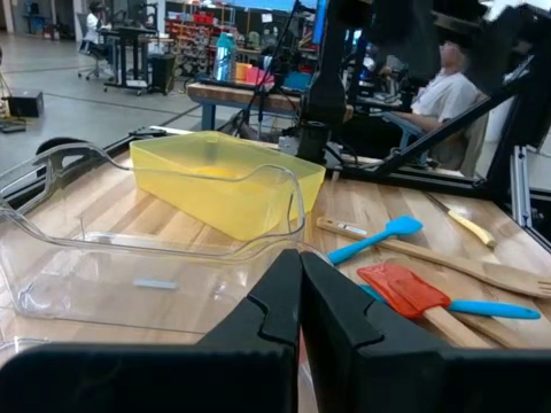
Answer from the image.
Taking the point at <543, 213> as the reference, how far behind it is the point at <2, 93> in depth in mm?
2736
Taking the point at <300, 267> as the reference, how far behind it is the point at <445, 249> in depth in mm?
437
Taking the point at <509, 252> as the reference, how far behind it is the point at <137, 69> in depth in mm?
3707
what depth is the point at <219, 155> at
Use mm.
719
